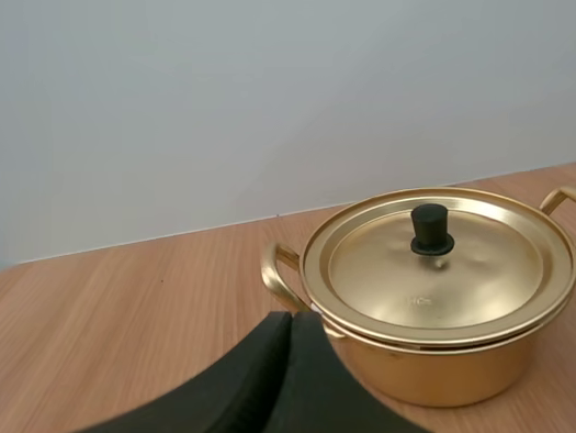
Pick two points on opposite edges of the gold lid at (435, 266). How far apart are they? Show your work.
Physical size ~ 16.5 cm
Edge pixels: (303, 253), (575, 280)
Size in pixels = sqrt((575 - 303)**2 + (280 - 253)**2) = 273 px
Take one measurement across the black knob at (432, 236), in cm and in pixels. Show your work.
Physical size ~ 3.2 cm
Edge pixels: (432, 203), (432, 255)
Size in pixels = 255 - 203 = 52 px
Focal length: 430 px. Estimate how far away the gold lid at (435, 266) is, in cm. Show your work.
Distance = focal length * physical size / size in pixels = 430 * 16.5 / 273 = 26.0 cm
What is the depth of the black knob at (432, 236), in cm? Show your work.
Distance = focal length * physical size / size in pixels = 430 * 3.2 / 52 = 26.5 cm
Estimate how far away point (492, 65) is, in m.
0.456
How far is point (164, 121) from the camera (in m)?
0.437
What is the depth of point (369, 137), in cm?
47.7
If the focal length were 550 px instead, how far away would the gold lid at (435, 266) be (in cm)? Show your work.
Distance = focal length * physical size / size in pixels = 550 * 16.5 / 273 = 33.2 cm
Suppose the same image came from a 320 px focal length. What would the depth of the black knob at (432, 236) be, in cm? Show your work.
Distance = focal length * physical size / size in pixels = 320 * 3.2 / 52 = 19.7 cm
